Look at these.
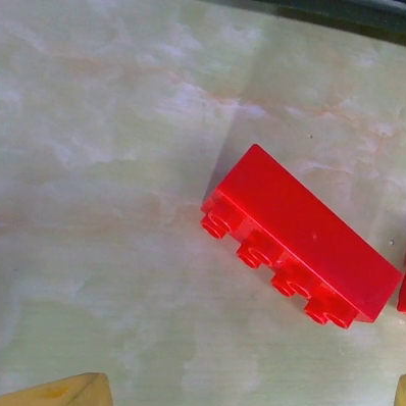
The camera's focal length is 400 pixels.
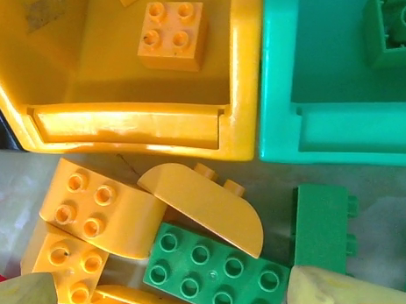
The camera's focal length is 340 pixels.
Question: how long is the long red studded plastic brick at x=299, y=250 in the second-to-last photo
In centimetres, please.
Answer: Around 6.3 cm, longest side.

